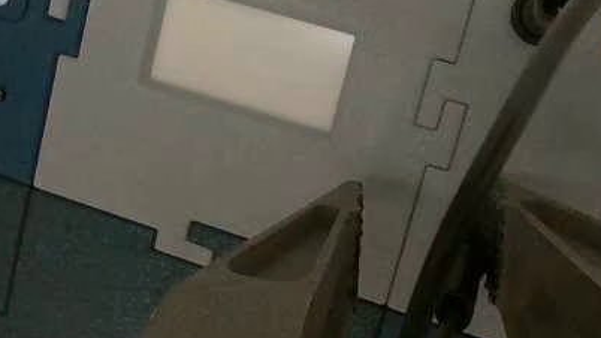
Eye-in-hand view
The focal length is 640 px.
Whats the length of the pale display
[1] 1.0 in
[2] 6.8 in
[3] 3.6 in
[4] 1.9 in
4
How far should the jaws open to grab the pale display?
[1] 1.7 in
[2] 0.3 in
[3] 0.5 in
[4] 0.9 in
4
Depth of the black socket from the viewer?
[1] 5.5 in
[2] 11.2 in
1
In this picture, how far from the camera is the pale display?
[1] 12.7 in
[2] 6.0 in
2
